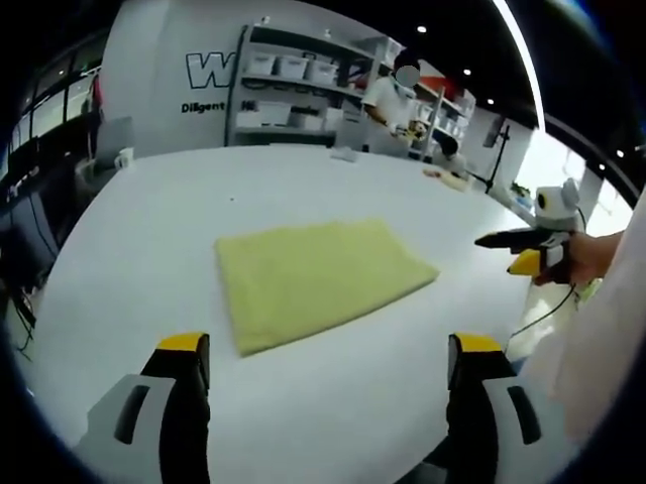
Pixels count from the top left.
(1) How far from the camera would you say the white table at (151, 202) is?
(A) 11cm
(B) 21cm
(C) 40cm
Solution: C
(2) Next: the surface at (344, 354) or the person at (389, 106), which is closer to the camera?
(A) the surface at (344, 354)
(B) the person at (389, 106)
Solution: A
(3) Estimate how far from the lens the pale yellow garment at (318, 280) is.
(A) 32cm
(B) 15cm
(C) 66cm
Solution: A
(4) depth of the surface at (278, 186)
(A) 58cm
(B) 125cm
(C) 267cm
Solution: A
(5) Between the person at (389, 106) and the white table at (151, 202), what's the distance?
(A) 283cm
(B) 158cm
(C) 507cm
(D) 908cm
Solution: B
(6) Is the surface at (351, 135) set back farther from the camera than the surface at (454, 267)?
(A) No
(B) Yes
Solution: B
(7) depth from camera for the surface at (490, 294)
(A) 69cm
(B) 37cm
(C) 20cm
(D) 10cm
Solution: B
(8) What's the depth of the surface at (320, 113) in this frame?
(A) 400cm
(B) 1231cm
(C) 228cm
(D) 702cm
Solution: C
